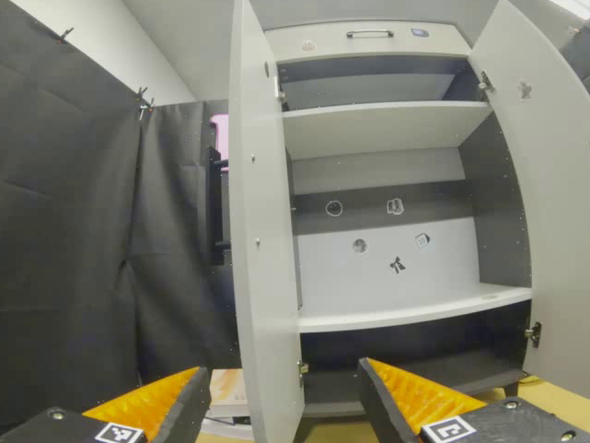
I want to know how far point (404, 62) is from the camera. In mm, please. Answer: Somewhere near 602 mm.
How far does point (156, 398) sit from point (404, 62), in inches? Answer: approx 32.2 in
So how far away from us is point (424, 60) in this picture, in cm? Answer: That's 58.4 cm.
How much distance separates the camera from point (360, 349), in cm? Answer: The depth is 71.2 cm.
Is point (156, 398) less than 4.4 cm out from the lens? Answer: No.
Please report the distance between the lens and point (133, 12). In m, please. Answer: It's roughly 1.724 m from the lens.
